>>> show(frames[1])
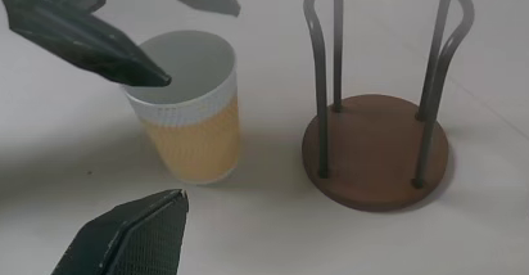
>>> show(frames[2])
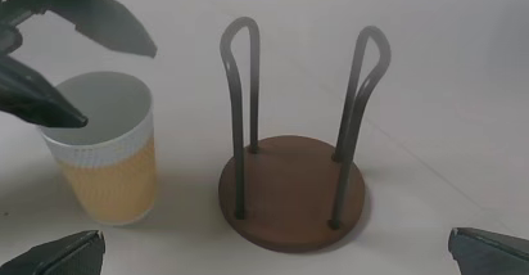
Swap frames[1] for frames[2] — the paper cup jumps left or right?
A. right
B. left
B. left
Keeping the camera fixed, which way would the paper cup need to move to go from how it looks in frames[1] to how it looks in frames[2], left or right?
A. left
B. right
A. left
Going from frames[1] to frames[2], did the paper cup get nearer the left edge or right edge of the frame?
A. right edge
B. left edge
B. left edge
